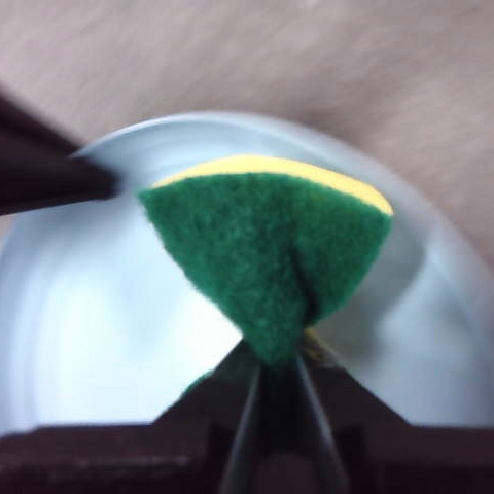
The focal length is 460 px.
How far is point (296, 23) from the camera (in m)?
0.40
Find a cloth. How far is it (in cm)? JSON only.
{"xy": [271, 252], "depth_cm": 12.0}
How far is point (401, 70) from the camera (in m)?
0.37
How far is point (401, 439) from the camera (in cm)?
6.4
